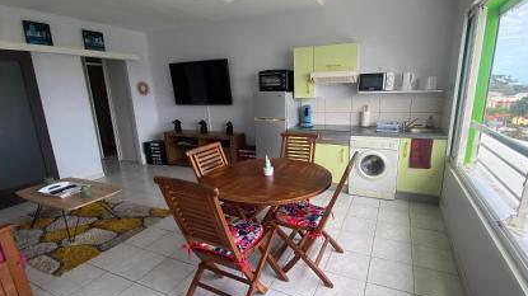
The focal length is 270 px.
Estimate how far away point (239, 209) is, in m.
2.393
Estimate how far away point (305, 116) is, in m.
3.985
